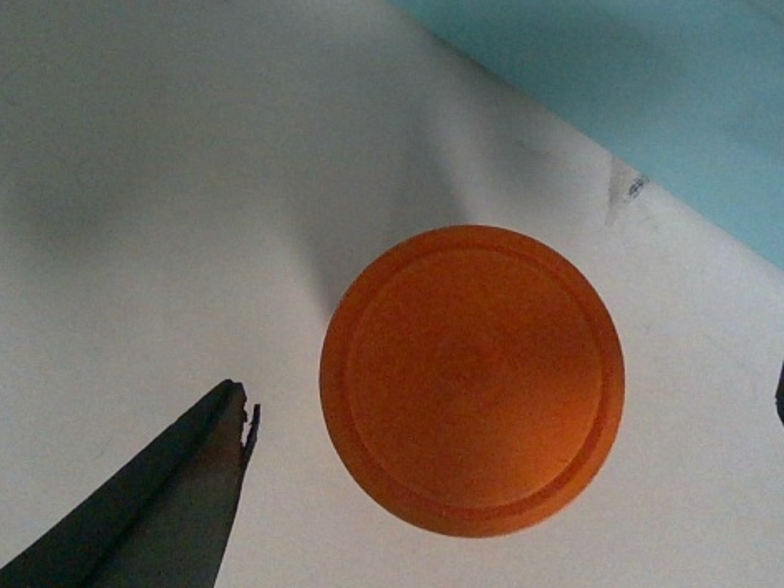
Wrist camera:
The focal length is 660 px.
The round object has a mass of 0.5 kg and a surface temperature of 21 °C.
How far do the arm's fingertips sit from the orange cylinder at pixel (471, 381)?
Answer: Around 0.1 inches.
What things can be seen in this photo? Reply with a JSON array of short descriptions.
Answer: ["round orange object", "dark gripper fingers", "white surface", "light blue area"]
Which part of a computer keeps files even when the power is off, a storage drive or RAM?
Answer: A storage drive
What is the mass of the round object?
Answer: The round object has a mass of 0.5 kg.
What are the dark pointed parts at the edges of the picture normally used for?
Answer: They are gripper fingers, used for grasping and holding objects.
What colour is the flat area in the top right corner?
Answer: Light blue
